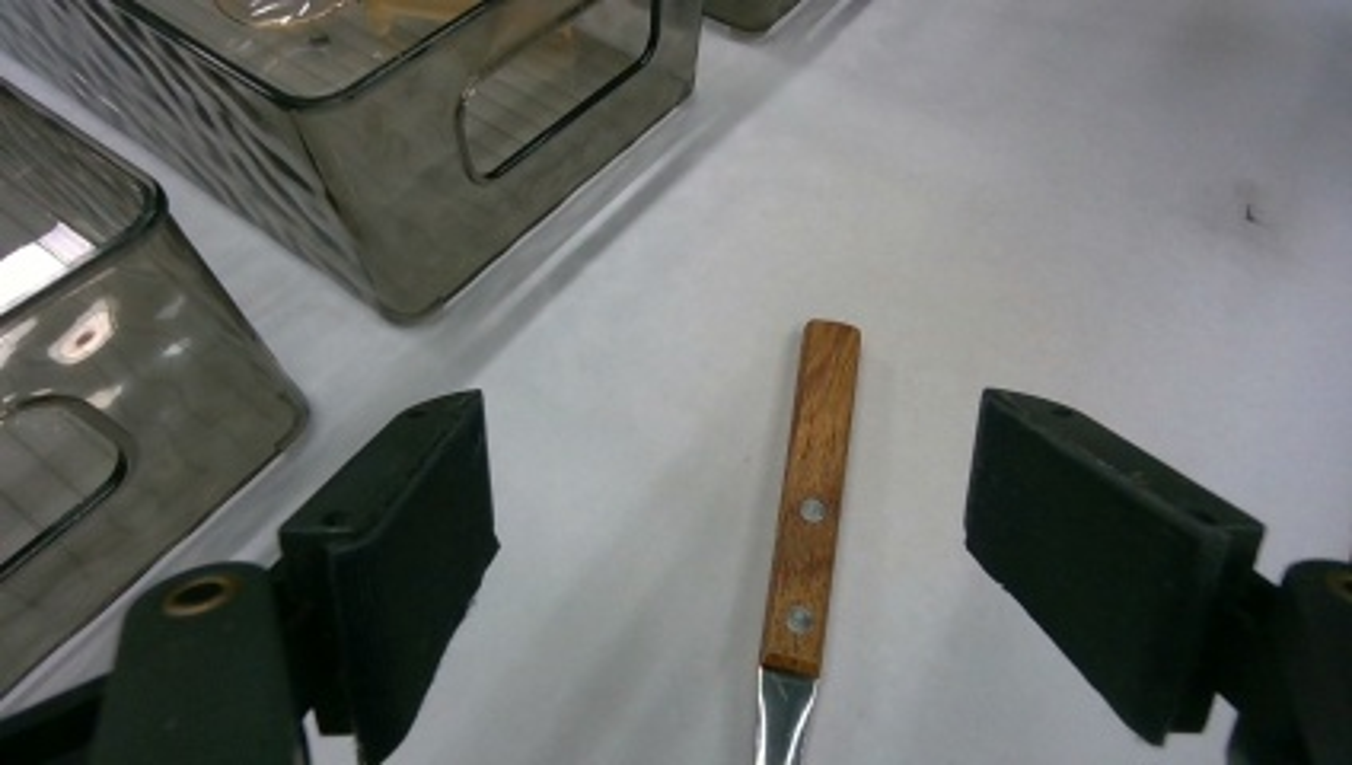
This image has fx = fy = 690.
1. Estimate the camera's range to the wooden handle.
19.1 centimeters from the camera.
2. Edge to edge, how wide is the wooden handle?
The wooden handle: about 1.4 centimeters.
